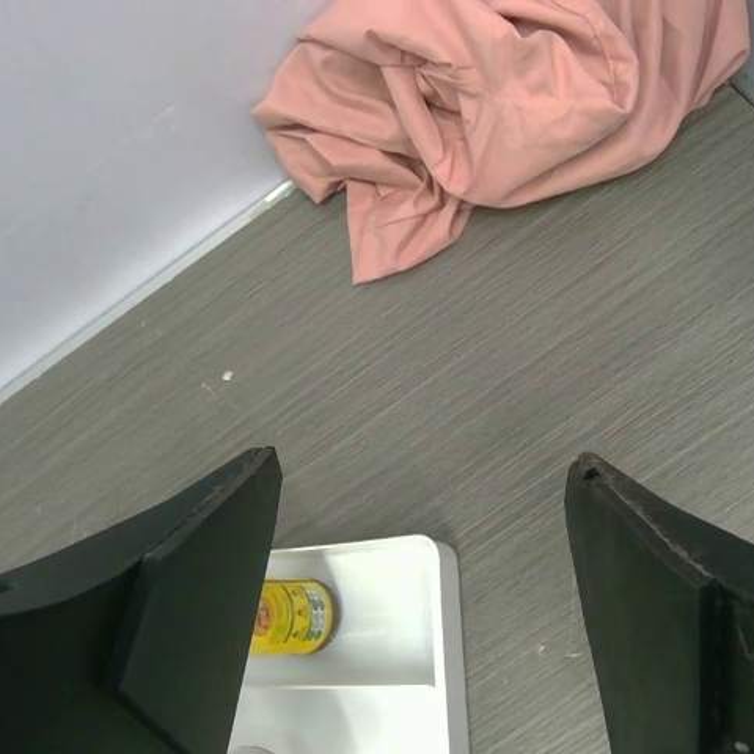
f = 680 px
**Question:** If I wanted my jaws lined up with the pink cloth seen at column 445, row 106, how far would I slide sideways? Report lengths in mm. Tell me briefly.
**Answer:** Roughly 14mm right for the pink cloth.

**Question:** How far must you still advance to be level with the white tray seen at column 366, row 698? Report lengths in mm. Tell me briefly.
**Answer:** 30mm or so.

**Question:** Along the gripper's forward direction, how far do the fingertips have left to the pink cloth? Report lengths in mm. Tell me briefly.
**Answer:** 337mm forward.

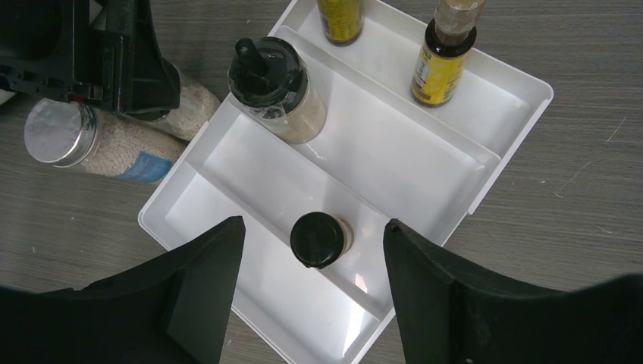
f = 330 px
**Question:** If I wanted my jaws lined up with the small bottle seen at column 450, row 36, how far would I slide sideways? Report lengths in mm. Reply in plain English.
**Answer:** Roughly 96mm right for the small bottle seen at column 450, row 36.

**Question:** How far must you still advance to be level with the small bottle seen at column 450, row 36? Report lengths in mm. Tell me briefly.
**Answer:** 144mm or so.

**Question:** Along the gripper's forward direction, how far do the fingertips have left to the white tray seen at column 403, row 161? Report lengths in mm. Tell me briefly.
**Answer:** 157mm forward.

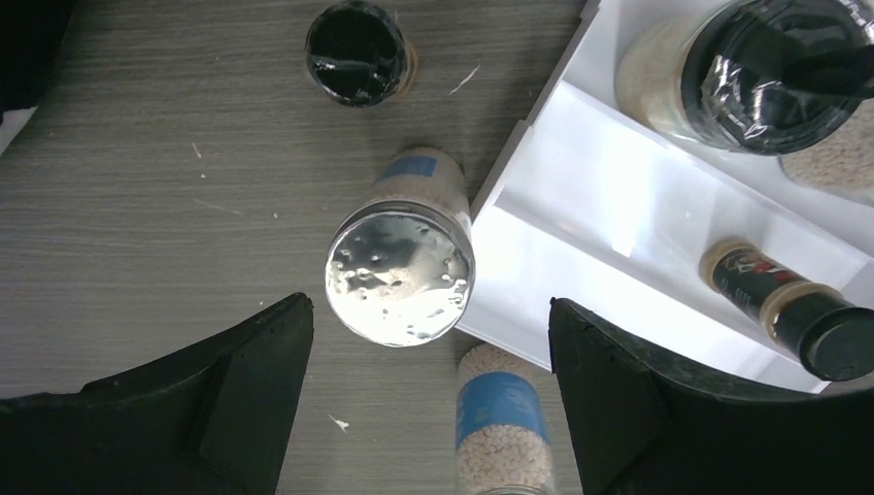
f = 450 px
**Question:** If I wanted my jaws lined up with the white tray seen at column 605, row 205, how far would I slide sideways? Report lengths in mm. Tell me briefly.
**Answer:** Roughly 117mm right for the white tray.

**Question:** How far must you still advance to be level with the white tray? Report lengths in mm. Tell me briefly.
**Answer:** 135mm or so.

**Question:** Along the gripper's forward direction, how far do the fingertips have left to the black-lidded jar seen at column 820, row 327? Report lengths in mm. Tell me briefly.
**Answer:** 26mm forward.

